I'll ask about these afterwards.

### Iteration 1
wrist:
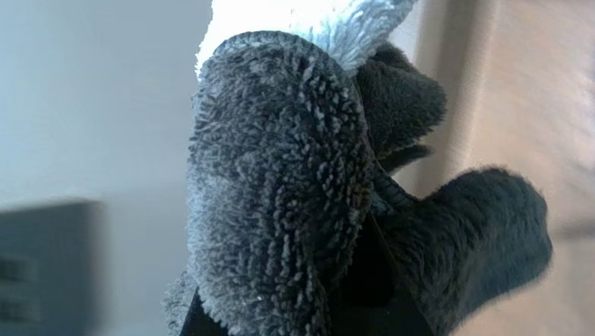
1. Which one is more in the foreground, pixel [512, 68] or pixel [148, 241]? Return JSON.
{"result": "pixel [148, 241]"}

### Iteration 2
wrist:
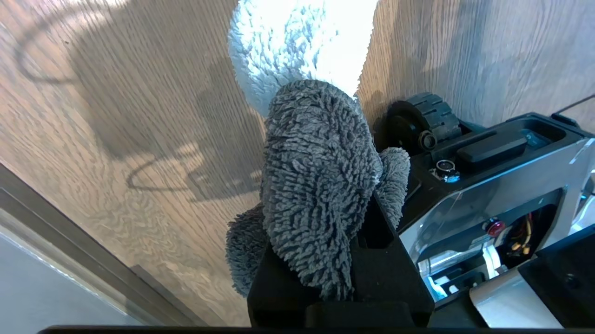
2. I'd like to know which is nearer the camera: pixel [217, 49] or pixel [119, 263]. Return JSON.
{"result": "pixel [217, 49]"}
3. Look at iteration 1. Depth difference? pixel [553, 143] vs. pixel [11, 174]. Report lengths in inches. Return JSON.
{"result_in": 5}
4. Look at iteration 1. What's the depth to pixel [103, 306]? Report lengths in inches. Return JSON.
{"result_in": 12}
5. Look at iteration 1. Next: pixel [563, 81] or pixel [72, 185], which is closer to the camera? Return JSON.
{"result": "pixel [72, 185]"}
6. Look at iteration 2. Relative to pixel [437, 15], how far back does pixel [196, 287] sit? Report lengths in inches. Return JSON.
{"result_in": 8}
